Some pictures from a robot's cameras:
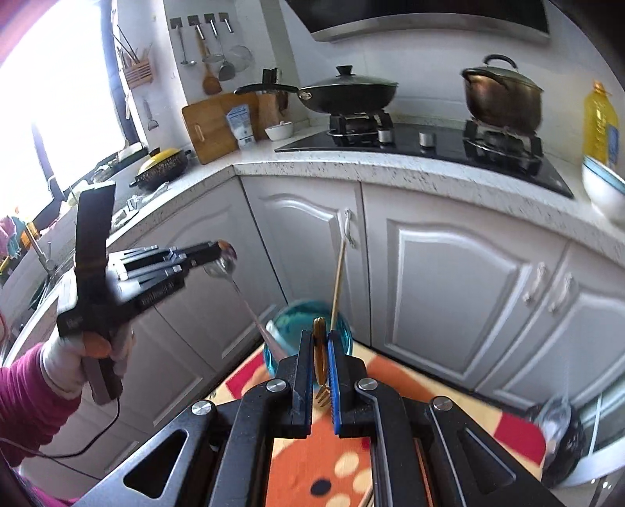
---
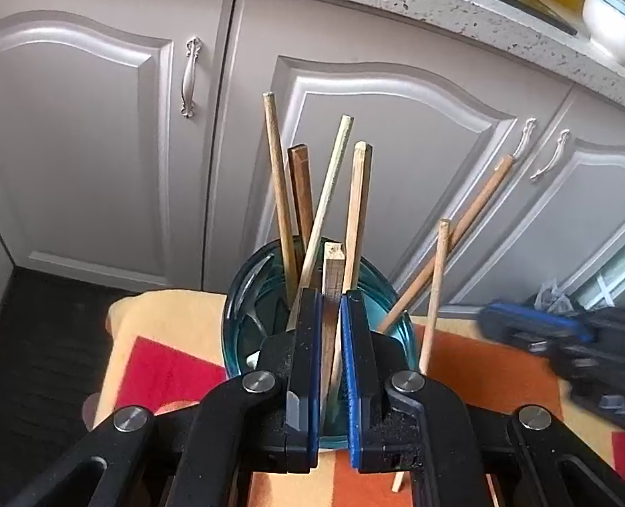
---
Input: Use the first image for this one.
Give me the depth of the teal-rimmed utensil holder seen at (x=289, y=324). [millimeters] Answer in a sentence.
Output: The camera is separated from the teal-rimmed utensil holder seen at (x=289, y=324) by 342 mm.
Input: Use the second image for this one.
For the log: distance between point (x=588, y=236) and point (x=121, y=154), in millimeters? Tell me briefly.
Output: Going straight from point (x=588, y=236) to point (x=121, y=154) covers 863 mm.
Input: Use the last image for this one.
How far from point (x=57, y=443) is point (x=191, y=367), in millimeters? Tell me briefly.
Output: distance from point (x=191, y=367) to point (x=57, y=443) is roughly 558 mm
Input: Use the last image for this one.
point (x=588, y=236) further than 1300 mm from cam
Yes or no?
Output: no
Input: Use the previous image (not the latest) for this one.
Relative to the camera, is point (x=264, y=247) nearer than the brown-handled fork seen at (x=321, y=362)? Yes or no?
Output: no
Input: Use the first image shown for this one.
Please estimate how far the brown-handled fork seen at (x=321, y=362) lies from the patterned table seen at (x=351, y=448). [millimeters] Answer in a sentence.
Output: The straight-line distance between the brown-handled fork seen at (x=321, y=362) and the patterned table seen at (x=351, y=448) is 279 mm.
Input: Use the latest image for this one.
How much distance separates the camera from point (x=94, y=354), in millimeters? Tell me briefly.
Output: Point (x=94, y=354) has a depth from the camera of 748 mm.
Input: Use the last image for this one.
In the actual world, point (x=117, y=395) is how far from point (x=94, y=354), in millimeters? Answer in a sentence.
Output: Measured in 3D, the distance from point (x=117, y=395) to point (x=94, y=354) is 549 mm.
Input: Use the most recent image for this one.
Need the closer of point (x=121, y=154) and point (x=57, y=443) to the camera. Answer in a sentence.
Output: Of point (x=121, y=154) and point (x=57, y=443), the camera is closer to point (x=121, y=154).
